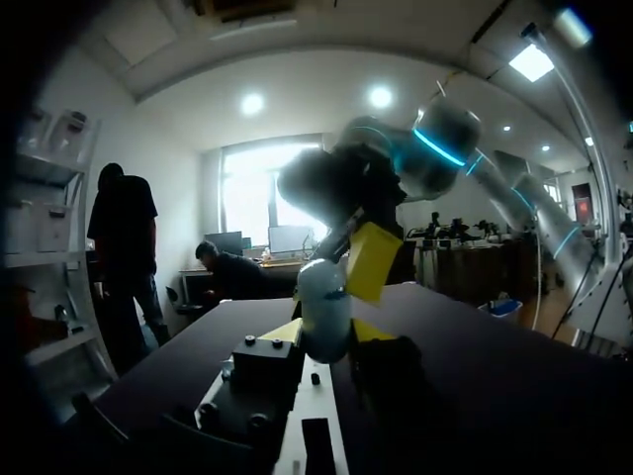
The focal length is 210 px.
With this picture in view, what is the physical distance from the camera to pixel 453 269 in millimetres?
1687

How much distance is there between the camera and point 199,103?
5.024 feet

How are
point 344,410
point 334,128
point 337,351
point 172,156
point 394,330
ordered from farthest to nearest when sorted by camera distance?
point 334,128, point 172,156, point 394,330, point 344,410, point 337,351

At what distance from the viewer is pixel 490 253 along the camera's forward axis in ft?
4.246

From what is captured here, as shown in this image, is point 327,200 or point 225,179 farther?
point 225,179

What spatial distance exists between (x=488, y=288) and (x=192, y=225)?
3.365 meters

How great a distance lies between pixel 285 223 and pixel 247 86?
178.3cm

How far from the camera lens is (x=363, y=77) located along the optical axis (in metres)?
1.602

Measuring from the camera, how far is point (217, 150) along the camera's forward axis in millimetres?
2629

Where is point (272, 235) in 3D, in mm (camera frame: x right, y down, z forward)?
(-635, -83, 2427)

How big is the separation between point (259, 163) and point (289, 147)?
1.570ft

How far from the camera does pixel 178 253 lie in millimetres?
2024

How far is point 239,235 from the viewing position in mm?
2456

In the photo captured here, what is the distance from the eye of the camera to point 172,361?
24.2cm

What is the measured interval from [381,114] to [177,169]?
2.708m

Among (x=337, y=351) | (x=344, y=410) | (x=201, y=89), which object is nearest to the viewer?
(x=337, y=351)

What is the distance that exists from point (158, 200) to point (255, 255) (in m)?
1.406

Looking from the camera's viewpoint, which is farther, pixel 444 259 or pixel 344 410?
pixel 444 259

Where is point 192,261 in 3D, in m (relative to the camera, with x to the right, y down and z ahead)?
(-1.736, 0.257, 2.303)

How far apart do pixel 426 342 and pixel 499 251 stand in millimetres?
1598

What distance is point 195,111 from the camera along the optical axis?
64.25 inches

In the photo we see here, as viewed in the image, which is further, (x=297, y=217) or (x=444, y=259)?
(x=297, y=217)

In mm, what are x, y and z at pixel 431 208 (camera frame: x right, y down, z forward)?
(1562, -497, 2766)
